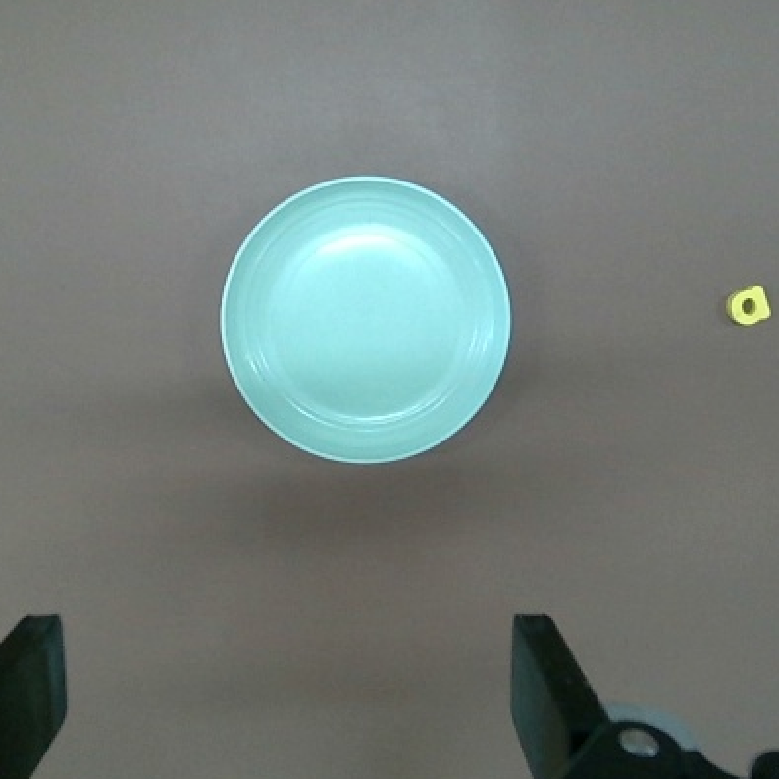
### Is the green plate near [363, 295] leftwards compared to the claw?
no

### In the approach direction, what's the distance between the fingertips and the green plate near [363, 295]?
375 mm

